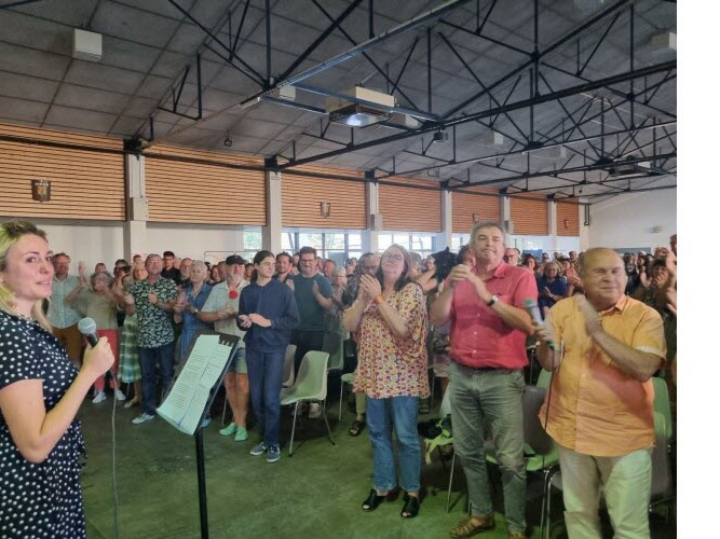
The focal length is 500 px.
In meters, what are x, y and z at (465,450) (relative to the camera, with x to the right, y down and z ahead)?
(0.48, 0.82, 2.31)

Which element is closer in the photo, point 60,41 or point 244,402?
point 244,402

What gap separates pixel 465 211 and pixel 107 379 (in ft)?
14.8

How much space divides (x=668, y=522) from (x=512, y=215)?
8.45 ft

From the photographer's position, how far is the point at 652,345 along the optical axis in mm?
1558

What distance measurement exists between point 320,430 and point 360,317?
1646 mm

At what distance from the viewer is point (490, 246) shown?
2.12 meters

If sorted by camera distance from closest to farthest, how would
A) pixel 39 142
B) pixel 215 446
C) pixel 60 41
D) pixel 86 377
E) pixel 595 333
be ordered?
pixel 86 377 < pixel 595 333 < pixel 215 446 < pixel 60 41 < pixel 39 142

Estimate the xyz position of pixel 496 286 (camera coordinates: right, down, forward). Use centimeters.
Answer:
(57, 7, 214)

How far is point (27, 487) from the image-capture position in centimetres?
113

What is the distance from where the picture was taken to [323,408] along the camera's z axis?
12.1 ft

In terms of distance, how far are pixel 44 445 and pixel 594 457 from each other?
1.64m

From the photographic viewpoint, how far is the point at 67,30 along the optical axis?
15.8ft

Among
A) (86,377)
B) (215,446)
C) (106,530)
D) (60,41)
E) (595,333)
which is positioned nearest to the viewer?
(86,377)

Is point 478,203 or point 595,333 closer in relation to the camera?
point 595,333

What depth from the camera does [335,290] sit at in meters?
5.47

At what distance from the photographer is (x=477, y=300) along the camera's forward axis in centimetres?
218

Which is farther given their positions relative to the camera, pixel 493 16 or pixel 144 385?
pixel 493 16

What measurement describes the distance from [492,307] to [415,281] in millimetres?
558

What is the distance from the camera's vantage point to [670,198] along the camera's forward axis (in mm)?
1370

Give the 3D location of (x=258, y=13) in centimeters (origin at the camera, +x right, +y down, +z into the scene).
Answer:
(-111, -281, 538)

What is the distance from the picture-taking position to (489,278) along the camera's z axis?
7.10 feet

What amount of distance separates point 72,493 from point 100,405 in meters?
3.76
